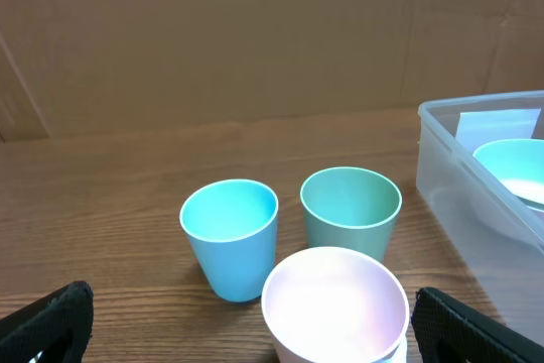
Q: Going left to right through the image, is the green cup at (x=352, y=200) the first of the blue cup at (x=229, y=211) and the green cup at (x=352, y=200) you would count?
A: No
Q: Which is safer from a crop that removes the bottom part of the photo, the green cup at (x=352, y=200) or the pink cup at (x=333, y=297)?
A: The green cup
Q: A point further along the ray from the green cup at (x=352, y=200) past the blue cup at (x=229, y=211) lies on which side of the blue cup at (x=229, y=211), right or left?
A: Left
